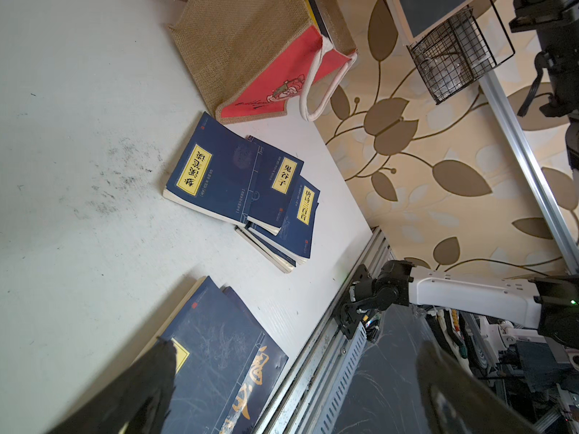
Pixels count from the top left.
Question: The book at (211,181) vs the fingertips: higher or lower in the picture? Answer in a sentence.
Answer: The book at (211,181) is higher in the picture.

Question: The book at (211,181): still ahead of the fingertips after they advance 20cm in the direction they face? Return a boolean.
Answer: true

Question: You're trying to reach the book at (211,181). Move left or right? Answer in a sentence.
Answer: With respect to the fingers, the book at (211,181) is located on the left.

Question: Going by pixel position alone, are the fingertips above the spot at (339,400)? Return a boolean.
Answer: True.

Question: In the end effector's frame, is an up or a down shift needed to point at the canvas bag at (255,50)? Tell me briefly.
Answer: You'd move up.

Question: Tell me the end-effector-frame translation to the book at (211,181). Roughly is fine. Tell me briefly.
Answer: Move 14cm left, 4cm down and 32cm forward.

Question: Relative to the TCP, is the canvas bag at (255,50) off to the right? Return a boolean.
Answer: false

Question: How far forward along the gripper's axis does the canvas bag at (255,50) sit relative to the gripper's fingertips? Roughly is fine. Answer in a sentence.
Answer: The remaining forward travel before the fingers are even with the canvas bag at (255,50) is 40cm.

